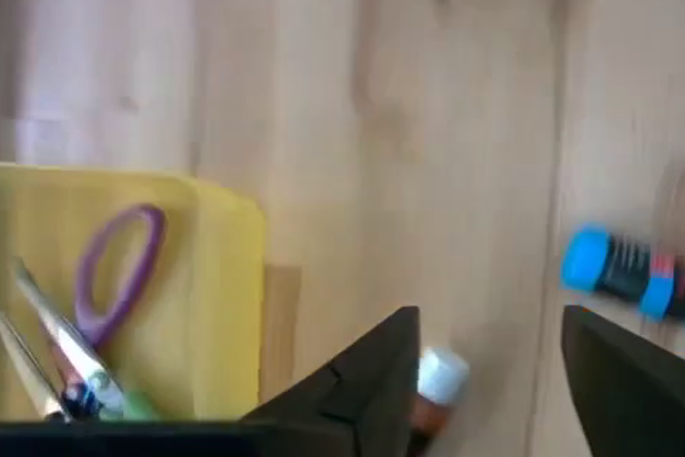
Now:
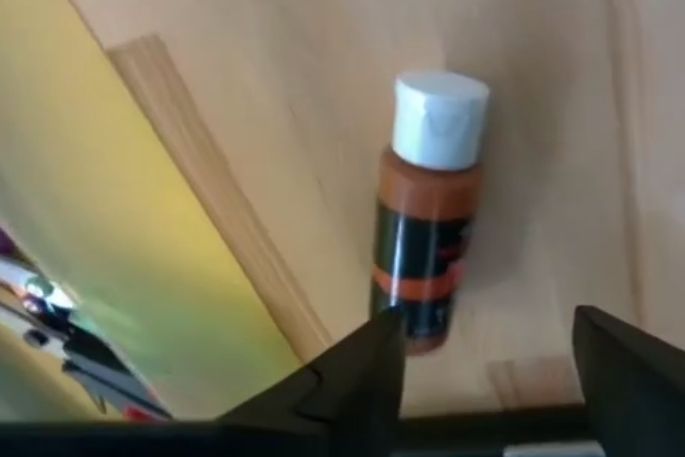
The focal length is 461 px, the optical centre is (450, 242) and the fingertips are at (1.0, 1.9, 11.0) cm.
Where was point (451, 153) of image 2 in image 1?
[440, 395]
